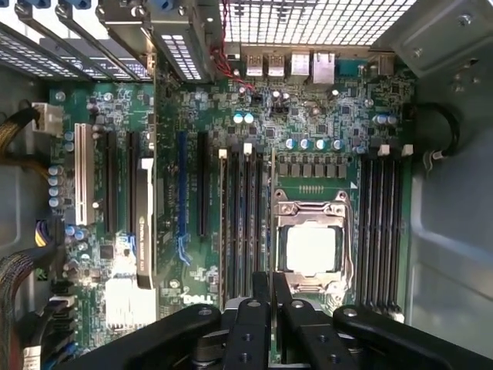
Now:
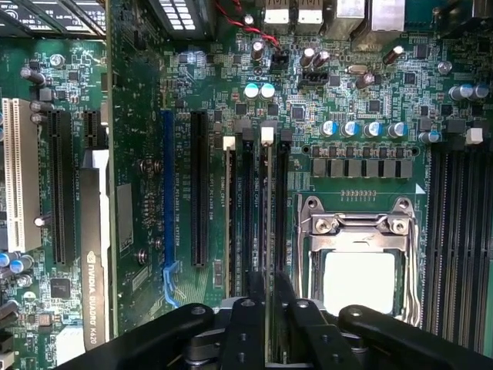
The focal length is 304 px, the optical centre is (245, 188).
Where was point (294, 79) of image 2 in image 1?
[267, 110]
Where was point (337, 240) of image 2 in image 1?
[295, 219]
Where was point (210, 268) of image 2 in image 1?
[210, 239]
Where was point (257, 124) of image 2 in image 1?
[242, 140]
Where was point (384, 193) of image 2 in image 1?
[328, 188]
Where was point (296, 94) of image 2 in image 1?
[268, 120]
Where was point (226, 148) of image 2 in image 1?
[220, 157]
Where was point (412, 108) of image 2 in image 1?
[348, 130]
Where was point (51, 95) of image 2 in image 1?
[103, 120]
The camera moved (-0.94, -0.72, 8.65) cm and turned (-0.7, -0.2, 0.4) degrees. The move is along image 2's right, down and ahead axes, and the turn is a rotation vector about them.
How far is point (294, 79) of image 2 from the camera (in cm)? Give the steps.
Same point in image 1: (267, 110)
Lens distortion: small
Corrected for the turn = (267, 110) rotated by (0.7, 0.2, -0.4) degrees = (268, 106)
Parallax in y = 106 − 79 = 27 px
Pixels from centre = 106 − 188 = -82 px
Depth = (focal length × move down − pixels from centre × move ahead) / parallax = (304 × (-0.72) − (-82) × 8.65) / 27 = (-218.88 − (-709.3)) / 27 = 490.42 / 27 = 18.2 cm
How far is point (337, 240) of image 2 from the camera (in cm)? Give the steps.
Same point in image 1: (295, 219)
Lens distortion: small
Corrected for the turn = (295, 219) rotated by (0.7, 0.2, -0.4) degrees = (296, 215)
Parallax in x = 296 − 337 = -41 px
Pixels from centre = 296 − 245 = 51 px
Depth = (focal length × move right − pixels from centre × move ahead) / parallax = (304 × (-0.94) − 51 × 8.65) / (-41) = (-285.76 − 441.15) / (-41) = -726.91 / (-41) = 17.7 cm
